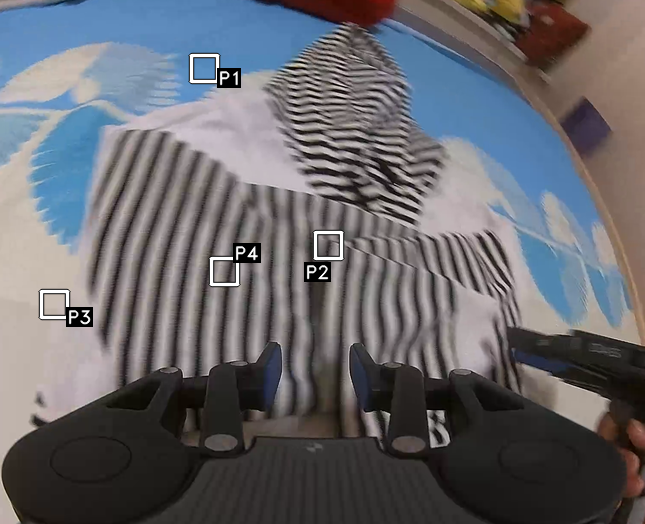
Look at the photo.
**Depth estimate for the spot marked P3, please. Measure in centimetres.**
16.1 centimeters

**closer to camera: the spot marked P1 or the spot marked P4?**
the spot marked P4

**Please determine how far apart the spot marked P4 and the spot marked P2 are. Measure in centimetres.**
8.8 centimeters

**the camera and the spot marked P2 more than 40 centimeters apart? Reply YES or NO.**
NO

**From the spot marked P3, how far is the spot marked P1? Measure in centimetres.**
31.3 centimeters

